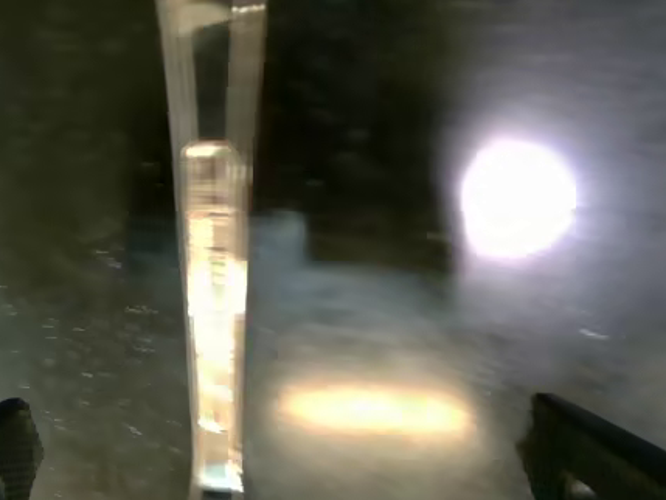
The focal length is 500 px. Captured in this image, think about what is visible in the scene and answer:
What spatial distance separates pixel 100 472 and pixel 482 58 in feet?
0.503

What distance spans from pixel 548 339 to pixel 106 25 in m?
0.122

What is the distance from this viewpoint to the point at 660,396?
140 millimetres

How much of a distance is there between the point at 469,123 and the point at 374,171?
0.068ft

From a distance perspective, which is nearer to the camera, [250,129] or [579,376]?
[250,129]

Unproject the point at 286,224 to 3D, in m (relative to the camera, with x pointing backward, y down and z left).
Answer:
(-0.113, -0.006, 0.011)

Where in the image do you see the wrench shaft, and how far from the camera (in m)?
[213,275], 0.118 m

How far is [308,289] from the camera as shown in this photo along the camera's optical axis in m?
0.121

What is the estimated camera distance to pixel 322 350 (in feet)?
0.424

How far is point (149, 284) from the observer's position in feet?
0.390

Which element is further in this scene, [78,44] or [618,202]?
[618,202]

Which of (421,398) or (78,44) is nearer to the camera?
(78,44)

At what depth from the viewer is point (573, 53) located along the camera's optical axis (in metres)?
0.100

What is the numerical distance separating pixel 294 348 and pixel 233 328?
0.016 meters

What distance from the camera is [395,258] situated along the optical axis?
118mm

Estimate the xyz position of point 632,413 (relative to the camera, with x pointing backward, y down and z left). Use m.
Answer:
(-0.142, 0.043, -0.077)

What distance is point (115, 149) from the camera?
104 mm

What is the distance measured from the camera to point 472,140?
0.351 ft
